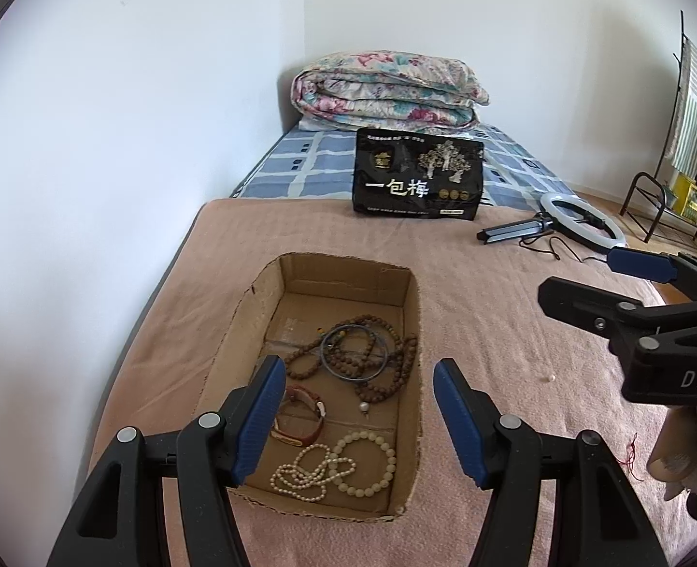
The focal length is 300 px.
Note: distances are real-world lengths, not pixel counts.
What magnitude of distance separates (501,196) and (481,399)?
70.2 cm

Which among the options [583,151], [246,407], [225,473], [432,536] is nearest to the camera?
[225,473]

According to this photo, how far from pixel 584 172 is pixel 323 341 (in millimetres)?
2114

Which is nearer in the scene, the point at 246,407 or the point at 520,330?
the point at 246,407

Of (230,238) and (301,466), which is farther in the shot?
(230,238)

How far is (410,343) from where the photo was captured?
10.49 inches

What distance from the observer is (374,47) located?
1138 millimetres

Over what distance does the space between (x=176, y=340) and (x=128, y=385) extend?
8.8cm

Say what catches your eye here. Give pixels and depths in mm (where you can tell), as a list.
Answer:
- folded floral quilt (384, 93): 916 mm
- brown bead necklace (394, 368)
- dark bangle (329, 363)
- metal rack (670, 208)
- small pearl earring (363, 408): 265 mm
- red-brown strap (303, 416): 259 mm

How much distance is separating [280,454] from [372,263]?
0.221m

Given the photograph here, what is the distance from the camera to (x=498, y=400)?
0.877ft

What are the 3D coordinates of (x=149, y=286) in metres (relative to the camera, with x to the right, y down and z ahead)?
(-0.303, 0.004, 0.382)

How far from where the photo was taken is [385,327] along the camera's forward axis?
0.332 m

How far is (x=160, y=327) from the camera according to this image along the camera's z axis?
0.332 metres

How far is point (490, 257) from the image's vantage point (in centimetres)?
44.6

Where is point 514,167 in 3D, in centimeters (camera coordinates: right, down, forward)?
(55.0, -38.8, 83.2)

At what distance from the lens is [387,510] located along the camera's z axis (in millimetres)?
193

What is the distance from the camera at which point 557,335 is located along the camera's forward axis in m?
0.325
